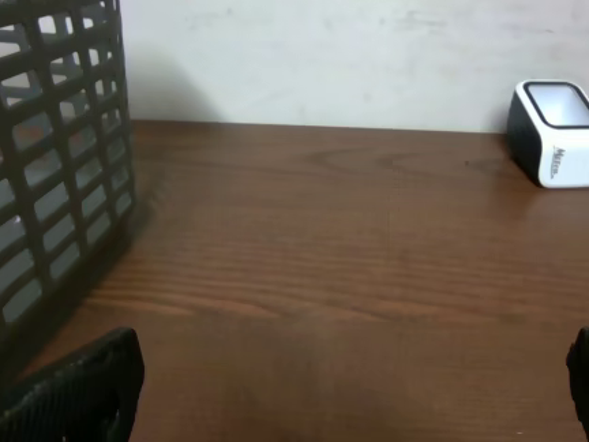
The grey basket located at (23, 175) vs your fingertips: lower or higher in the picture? higher
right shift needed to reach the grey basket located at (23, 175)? no
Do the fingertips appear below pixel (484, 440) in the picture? no
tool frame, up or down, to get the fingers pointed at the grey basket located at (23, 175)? down
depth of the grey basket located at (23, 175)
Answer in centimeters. 23.4
